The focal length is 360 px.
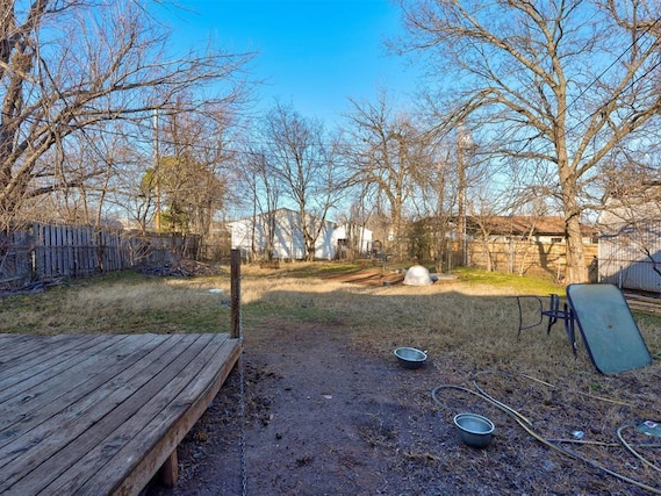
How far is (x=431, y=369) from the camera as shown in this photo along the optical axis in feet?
11.9

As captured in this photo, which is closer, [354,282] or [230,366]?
[230,366]

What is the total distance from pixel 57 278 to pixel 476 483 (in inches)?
425

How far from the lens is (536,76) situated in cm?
1001

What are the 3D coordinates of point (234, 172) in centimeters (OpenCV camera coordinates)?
(-518, -406, 1957)

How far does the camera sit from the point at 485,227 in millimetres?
15886

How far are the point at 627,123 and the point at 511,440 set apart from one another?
8.97 metres

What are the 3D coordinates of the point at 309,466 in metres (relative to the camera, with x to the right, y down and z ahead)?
(-0.12, 1.25, 2.08)

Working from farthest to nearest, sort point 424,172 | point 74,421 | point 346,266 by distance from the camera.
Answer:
point 346,266 → point 424,172 → point 74,421

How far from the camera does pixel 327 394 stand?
3.06 m

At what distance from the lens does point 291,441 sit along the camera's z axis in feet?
7.65

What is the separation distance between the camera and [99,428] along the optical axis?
5.73 ft

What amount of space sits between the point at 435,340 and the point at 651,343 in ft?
8.78

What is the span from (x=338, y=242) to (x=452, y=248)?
11974mm

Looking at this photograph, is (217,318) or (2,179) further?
(2,179)

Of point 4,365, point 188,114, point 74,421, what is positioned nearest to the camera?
point 74,421

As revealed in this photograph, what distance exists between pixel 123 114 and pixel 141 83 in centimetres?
80

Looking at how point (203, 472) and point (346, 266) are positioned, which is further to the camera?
point (346, 266)

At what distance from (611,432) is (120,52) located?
8.42m

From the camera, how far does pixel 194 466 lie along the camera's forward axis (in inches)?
81.4

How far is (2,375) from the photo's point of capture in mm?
2451

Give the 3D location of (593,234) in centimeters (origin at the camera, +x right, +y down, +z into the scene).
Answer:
(1094, -58, 1513)

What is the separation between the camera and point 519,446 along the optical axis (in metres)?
2.27
